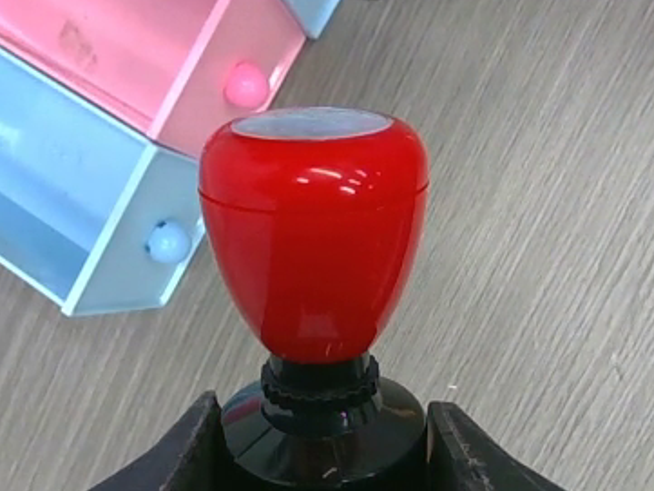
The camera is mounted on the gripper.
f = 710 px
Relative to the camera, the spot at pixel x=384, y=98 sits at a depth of 33 cm.
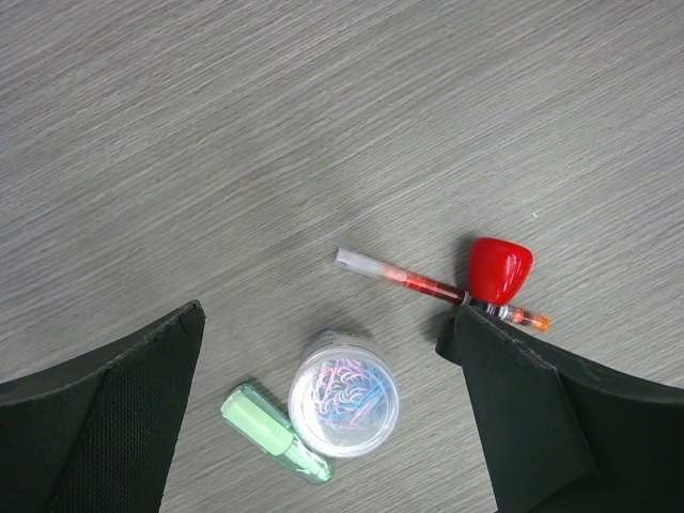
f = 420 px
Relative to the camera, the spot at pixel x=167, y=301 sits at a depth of 27 cm.
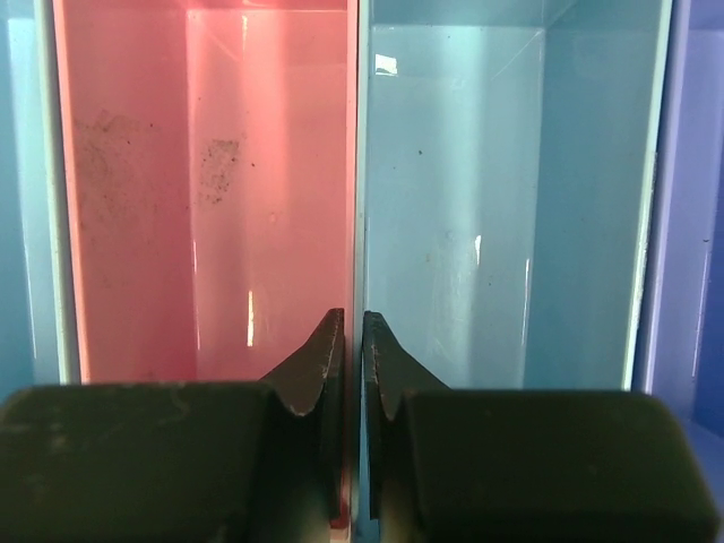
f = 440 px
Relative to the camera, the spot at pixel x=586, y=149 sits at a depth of 18 cm.
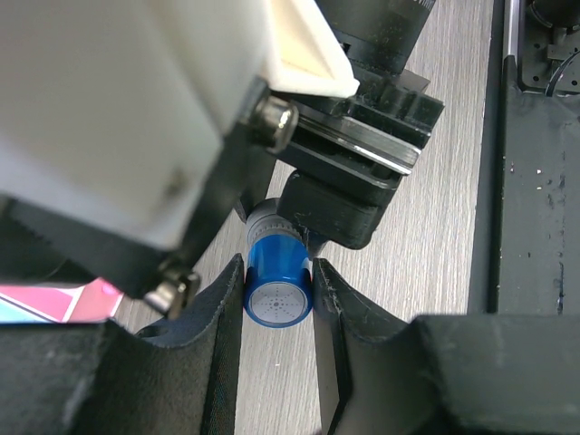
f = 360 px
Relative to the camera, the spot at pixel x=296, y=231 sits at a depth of 17 cm.
